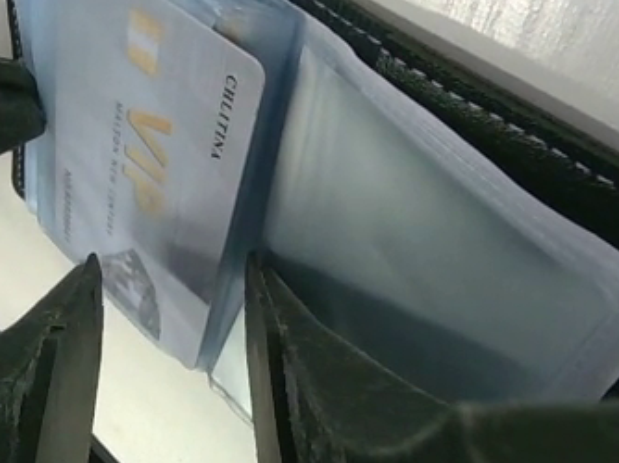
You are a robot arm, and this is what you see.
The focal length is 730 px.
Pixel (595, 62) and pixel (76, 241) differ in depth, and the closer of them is pixel (595, 62).
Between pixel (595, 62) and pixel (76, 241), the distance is 0.130 m.
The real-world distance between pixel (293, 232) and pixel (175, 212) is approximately 0.026 m.
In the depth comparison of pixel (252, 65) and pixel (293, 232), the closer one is pixel (252, 65).
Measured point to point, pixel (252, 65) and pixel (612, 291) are 0.062 m apart.
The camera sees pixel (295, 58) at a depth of 0.120 m.
